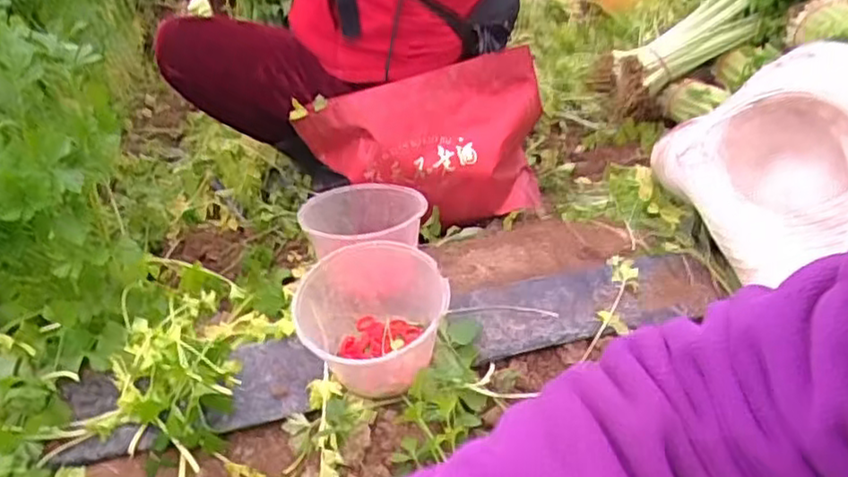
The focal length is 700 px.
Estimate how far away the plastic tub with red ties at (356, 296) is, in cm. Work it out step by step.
Edges: (291, 307), (448, 307)
Physical size ~ 17.5 cm
Apparent size = 448 - 291 = 157 px
Depth = focal length * physical size / apparent size = 700 * 17.5 / 157 = 78.0 cm
